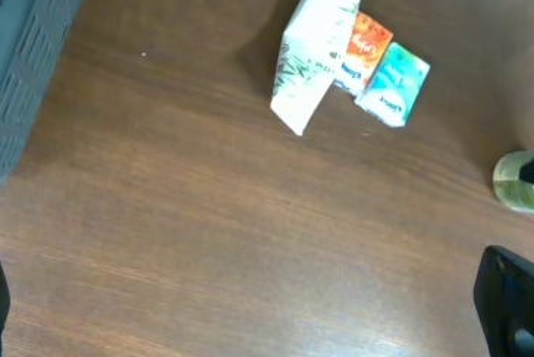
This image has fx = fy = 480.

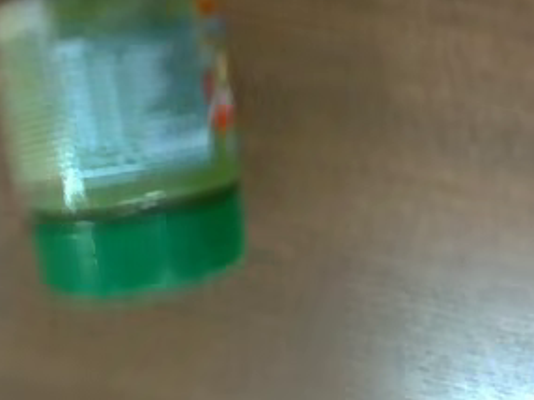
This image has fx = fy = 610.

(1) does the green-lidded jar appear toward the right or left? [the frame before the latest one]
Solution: right
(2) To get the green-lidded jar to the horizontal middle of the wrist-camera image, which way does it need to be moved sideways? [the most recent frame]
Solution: right
